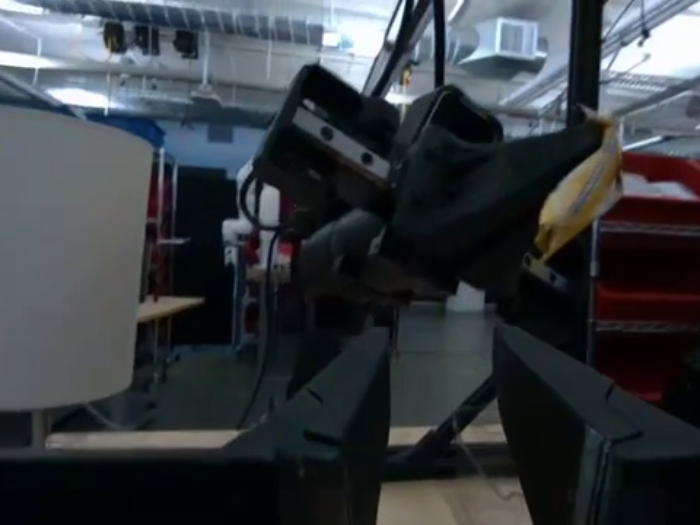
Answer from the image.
- camera range to the spot at (568, 486): 0.07 meters.
- camera range to the spot at (12, 76): 4.36 meters.
- camera range to the spot at (540, 54): 3.51 meters.
- camera range to the spot at (264, 433): 0.06 meters.
- camera range to the spot at (613, 63): 3.42 meters.
